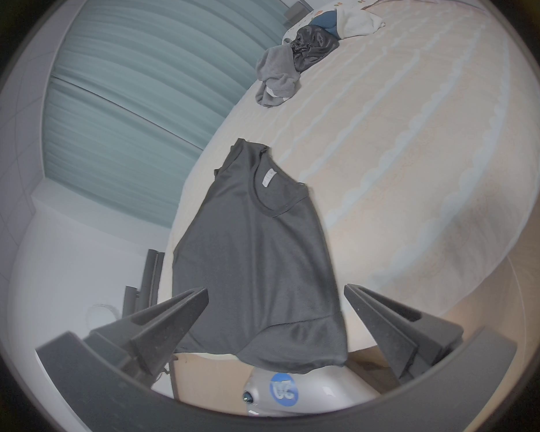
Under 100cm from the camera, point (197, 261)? yes
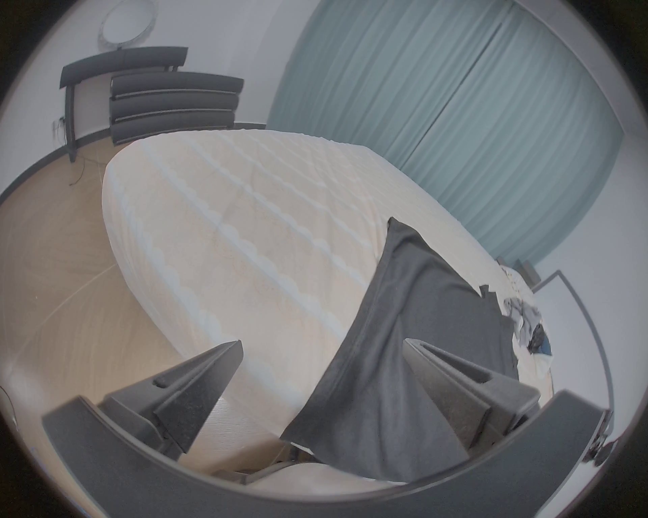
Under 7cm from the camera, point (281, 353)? no
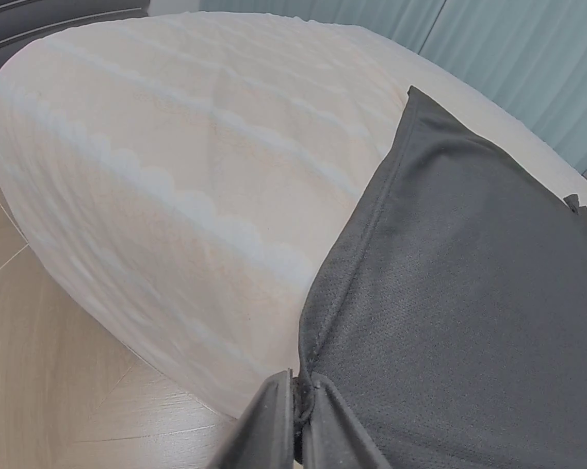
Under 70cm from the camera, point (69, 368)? yes
